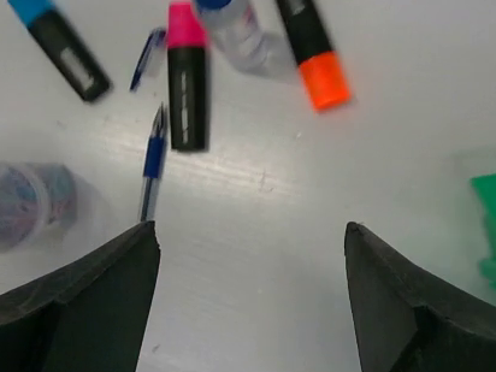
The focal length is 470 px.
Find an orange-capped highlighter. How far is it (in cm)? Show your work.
Pixel: (314, 54)
Endpoints: (289, 42), (324, 29)
Size in the image = √((324 − 289)² + (42 − 29)²) = 37 px
Real size ≈ 2.5 cm
Depth = focal length × real size ÷ size in the image = 470 × 2.5 ÷ 37 = 31.8 cm
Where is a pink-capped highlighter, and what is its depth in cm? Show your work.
Pixel: (187, 39)
Endpoints: (186, 1), (189, 150)
Size in the image = √((189 − 186)² + (150 − 1)²) = 149 px
Real size ≈ 10.6 cm
Depth = focal length × real size ÷ size in the image = 470 × 10.6 ÷ 149 = 33.4 cm
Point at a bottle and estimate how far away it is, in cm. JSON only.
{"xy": [222, 0], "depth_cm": 24.1}
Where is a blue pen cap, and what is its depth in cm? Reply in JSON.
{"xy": [29, 3], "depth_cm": 34.8}
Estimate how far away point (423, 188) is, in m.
0.31
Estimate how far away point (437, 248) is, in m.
0.30
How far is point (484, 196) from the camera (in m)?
0.26
